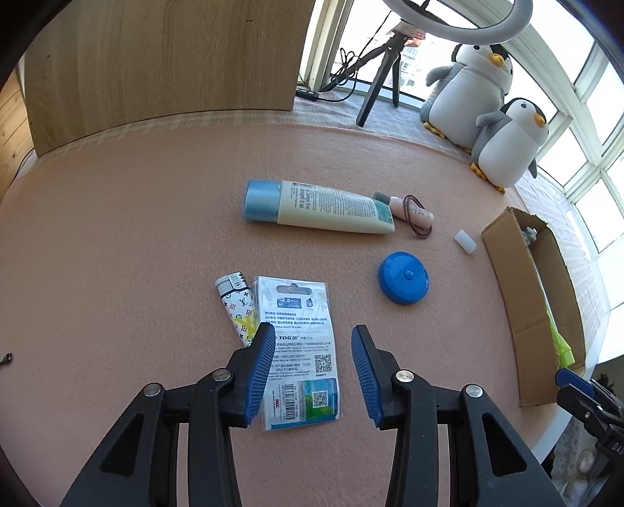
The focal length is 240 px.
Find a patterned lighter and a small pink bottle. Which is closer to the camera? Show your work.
Patterned lighter: at (236, 302), depth ~ 16.6 cm
Small pink bottle: at (413, 209), depth ~ 24.2 cm
Comparison: 16.6 < 24.2
Answer: patterned lighter
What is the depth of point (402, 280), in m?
0.202
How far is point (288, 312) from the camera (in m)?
0.170
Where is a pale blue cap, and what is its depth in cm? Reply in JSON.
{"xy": [262, 201], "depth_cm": 19.2}
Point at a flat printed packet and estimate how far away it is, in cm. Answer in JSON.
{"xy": [297, 351], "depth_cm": 15.9}
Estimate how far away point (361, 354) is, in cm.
10.2
